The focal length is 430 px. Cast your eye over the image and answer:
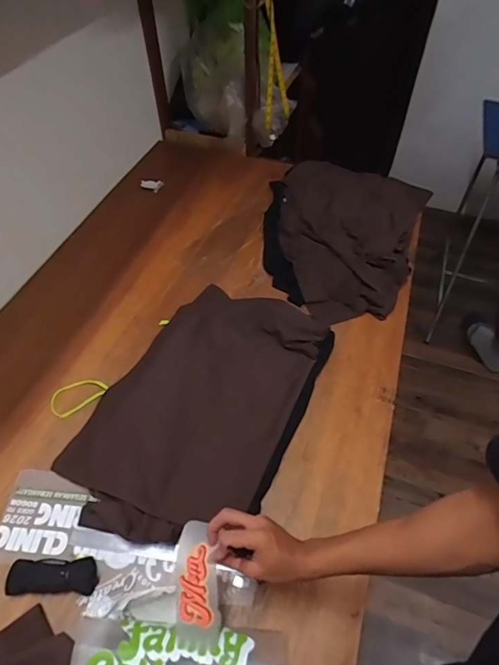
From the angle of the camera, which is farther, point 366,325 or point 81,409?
point 366,325

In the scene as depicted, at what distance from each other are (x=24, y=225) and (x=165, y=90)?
0.655 metres

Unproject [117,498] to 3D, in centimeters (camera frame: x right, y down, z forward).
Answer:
(-21.7, 27.3, 71.2)

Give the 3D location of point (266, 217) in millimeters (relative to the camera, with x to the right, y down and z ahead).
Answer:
(47, -318, 1201)

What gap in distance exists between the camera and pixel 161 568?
2.232 ft

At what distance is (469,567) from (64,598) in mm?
565

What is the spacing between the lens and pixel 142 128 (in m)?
1.512

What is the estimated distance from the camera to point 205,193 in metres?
1.247

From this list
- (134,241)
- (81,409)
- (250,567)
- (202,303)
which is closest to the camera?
(250,567)

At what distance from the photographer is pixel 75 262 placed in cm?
109.5

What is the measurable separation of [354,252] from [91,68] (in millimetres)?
1002

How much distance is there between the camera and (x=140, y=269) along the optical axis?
1.085 metres

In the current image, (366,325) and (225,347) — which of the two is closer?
(225,347)

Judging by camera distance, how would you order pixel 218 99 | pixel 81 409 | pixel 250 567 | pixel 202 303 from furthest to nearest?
pixel 218 99 → pixel 202 303 → pixel 81 409 → pixel 250 567

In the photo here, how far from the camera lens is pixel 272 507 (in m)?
0.745

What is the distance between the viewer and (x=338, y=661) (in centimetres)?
60.8

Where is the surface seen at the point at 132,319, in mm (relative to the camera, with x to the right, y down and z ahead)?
(-269, -29, 995)

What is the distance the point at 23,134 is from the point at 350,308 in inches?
49.23

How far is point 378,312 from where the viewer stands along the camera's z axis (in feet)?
3.362

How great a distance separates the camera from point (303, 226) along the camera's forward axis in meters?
1.145

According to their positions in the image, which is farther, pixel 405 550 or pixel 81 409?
pixel 81 409

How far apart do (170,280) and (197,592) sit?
70.5 centimetres

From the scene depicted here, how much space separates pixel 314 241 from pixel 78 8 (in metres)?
0.790
